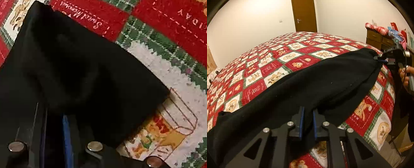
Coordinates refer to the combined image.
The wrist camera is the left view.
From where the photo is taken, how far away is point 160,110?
0.387ft

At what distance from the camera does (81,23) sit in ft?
0.534

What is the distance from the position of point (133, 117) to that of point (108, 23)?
7.4cm

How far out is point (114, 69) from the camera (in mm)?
134

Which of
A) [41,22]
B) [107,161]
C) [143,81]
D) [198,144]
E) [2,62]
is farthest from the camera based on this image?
[2,62]

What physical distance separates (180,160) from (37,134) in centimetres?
8.3

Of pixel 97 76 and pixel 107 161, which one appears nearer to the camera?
pixel 107 161

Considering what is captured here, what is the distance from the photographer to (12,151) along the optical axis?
71 mm

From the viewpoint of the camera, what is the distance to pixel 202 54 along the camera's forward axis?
109 mm

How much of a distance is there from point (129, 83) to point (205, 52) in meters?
0.054

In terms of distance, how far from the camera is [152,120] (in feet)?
0.394

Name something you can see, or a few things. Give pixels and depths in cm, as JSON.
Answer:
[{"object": "pants", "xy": [66, 68], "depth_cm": 13.5}]

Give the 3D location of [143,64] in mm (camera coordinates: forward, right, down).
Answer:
(127, 27, -12)

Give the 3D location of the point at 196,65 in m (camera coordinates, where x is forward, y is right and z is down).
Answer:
(0.111, 0.059, -0.009)

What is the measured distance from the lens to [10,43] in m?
0.221

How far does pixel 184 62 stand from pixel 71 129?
78 millimetres

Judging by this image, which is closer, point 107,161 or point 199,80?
point 107,161

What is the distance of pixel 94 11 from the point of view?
0.516 feet
